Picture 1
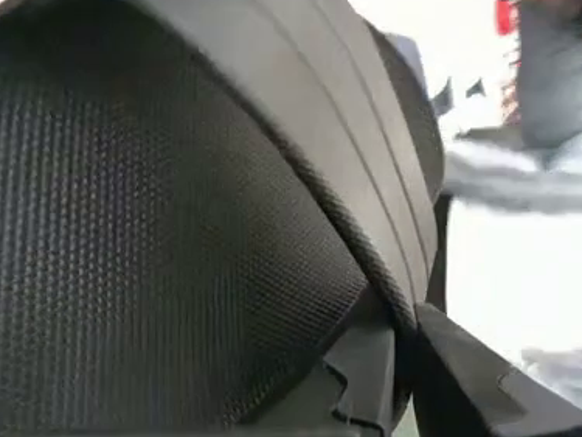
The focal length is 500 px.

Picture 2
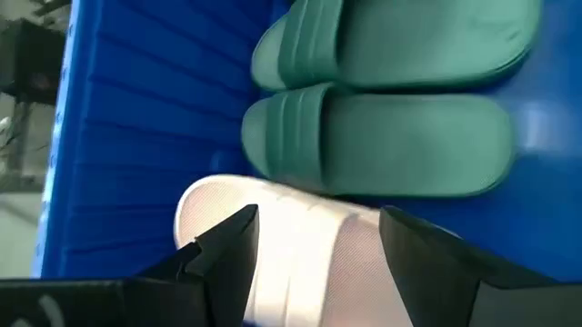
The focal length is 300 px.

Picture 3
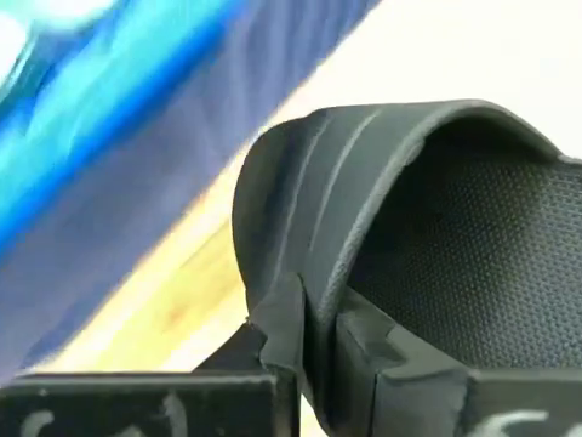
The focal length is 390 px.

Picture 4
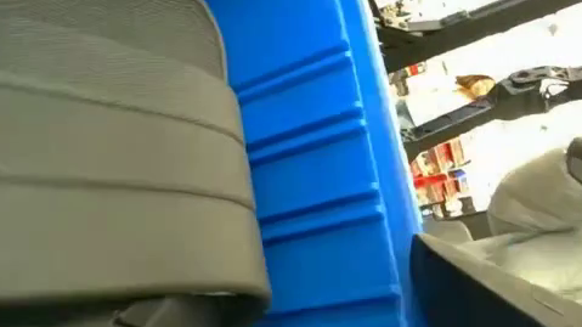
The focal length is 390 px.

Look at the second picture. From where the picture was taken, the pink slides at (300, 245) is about 18.3 cm away.
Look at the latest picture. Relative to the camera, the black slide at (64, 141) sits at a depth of 7.1 cm.
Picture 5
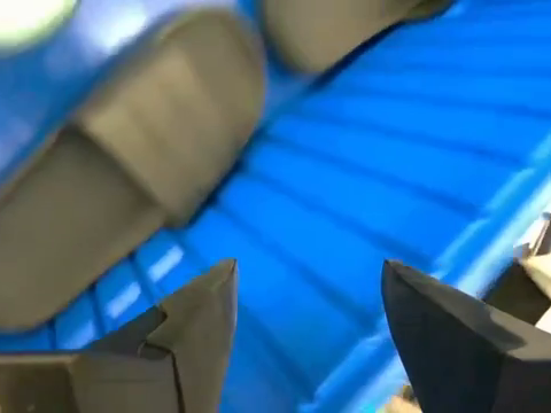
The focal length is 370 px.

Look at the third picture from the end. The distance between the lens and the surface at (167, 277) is 25.4 cm.
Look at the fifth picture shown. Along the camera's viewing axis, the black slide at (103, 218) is 22.8 cm out.
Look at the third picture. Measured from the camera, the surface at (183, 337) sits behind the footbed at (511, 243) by 12.4 cm.
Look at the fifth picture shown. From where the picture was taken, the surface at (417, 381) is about 8.4 cm away.
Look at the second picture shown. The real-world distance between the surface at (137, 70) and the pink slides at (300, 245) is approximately 16.8 cm.
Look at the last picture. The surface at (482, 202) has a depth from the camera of 13.4 cm.
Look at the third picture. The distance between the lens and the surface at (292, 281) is 9.9 cm.
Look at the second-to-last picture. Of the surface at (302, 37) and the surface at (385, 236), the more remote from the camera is the surface at (302, 37).
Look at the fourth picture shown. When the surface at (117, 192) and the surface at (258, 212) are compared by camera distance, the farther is the surface at (258, 212).
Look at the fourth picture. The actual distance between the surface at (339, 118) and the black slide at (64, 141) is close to 8.1 cm.
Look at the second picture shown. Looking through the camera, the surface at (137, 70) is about 21.0 cm away.
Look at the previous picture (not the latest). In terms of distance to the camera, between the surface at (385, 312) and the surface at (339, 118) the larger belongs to the surface at (339, 118).
